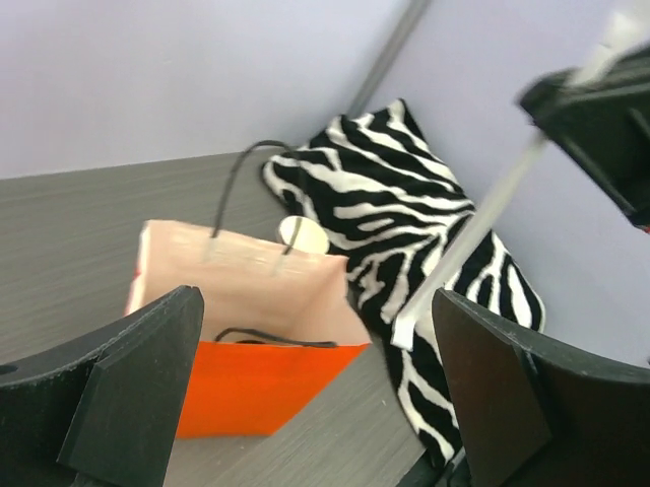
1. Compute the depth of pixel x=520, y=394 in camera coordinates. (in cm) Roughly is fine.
8 centimeters.
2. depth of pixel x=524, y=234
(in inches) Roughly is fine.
33 inches.
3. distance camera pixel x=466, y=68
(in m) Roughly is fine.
0.83 meters.
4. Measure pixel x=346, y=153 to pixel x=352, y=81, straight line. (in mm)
253 millimeters.
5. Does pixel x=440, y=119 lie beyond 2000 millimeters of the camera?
No.
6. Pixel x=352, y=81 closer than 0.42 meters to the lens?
No.
